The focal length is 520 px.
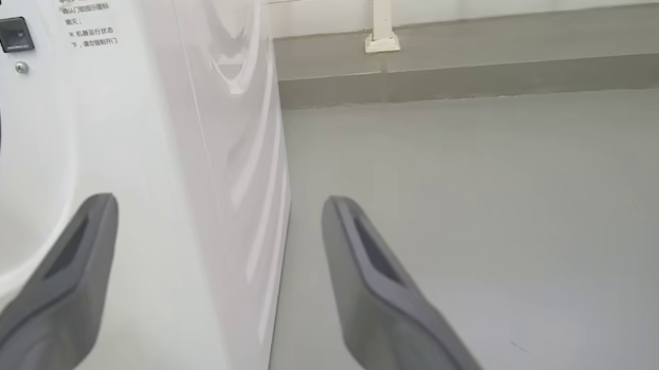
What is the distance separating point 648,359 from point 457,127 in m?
0.479

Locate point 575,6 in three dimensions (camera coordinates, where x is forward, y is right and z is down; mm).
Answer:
(1186, 489, -365)

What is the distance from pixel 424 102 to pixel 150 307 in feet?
2.598

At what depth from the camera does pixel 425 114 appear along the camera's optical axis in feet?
3.368

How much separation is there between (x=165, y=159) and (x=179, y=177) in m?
0.015

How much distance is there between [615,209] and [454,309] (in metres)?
0.286

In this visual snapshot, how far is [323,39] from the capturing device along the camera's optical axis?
1.187 meters

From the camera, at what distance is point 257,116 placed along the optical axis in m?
0.565

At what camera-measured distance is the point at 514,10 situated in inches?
46.62

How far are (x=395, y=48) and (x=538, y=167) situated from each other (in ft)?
1.283

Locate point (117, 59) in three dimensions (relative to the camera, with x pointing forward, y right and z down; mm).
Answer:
(265, -114, -68)

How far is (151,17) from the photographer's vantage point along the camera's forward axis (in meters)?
0.263

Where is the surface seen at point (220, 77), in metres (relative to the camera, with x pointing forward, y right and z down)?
(0.405, -0.086, -0.086)

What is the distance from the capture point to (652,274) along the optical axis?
0.698 meters

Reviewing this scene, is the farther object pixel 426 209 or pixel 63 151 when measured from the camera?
pixel 426 209

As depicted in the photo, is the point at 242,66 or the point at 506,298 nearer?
the point at 242,66

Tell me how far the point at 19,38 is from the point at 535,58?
0.952 meters

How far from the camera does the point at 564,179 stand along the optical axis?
853mm

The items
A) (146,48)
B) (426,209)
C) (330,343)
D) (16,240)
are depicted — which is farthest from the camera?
(426,209)

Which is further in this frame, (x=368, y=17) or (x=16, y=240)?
(x=368, y=17)

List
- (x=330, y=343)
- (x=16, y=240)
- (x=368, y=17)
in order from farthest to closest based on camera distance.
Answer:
(x=368, y=17), (x=330, y=343), (x=16, y=240)

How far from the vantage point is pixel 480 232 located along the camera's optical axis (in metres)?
0.771

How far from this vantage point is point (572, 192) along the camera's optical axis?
828 mm
